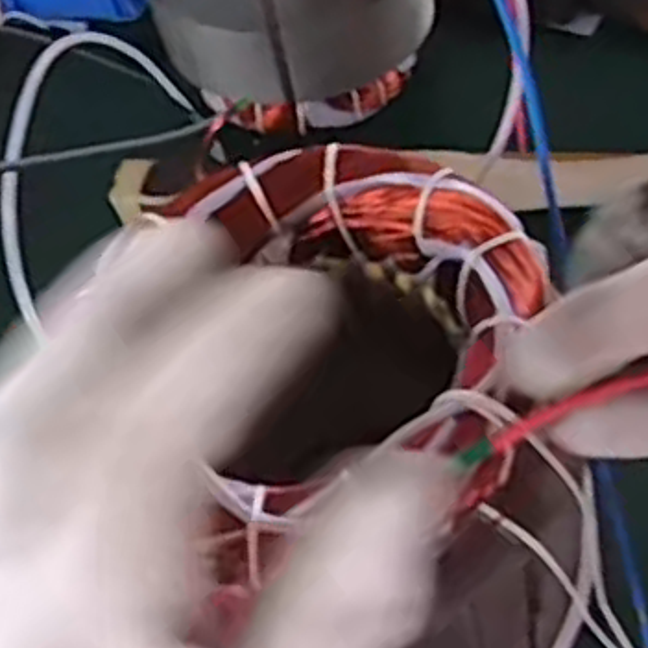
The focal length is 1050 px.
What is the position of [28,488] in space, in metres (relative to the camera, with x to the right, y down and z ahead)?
(-0.049, 0.027, 0.195)

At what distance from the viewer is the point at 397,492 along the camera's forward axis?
19.8cm

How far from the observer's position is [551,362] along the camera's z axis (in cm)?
24.3

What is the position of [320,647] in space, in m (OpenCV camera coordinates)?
(0.000, 0.057, 0.197)

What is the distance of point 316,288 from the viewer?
21.0cm

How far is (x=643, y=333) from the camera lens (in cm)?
23.5

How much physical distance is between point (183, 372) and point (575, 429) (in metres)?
0.111

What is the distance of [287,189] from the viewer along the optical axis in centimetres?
32.3

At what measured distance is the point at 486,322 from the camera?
279 millimetres

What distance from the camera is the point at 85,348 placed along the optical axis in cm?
20.1

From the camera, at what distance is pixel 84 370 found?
0.654 feet

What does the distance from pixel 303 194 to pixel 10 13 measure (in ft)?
1.458

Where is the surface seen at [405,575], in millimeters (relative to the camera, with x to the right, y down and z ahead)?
(16, 46, 202)

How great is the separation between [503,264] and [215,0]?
303mm

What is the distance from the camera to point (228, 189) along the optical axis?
0.324 m
